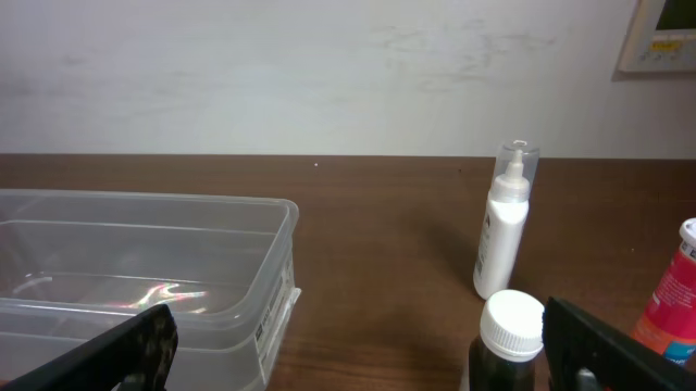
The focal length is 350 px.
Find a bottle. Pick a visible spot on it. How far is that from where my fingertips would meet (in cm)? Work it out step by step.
Where the fingertips would meet: at (344, 323), depth ≈ 9.5 cm
Bottle: at (518, 158), depth ≈ 27.5 cm
Forward = object depth - fingertip depth = 27.5 - 9.5 = 18.0 cm
Right of the fingertips ≈ 13.6 cm
Down from the fingertips ≈ -6.3 cm
Straight-line distance = sqrt(forward^2 + right^2 + down^2) = sqrt(18.0^2 + 13.6^2 + (-6.3)^2) = 23.4 cm
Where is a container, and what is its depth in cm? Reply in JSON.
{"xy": [110, 253], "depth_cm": 35.0}
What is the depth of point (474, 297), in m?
0.326
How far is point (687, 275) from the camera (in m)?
0.184
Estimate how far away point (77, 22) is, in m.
0.572
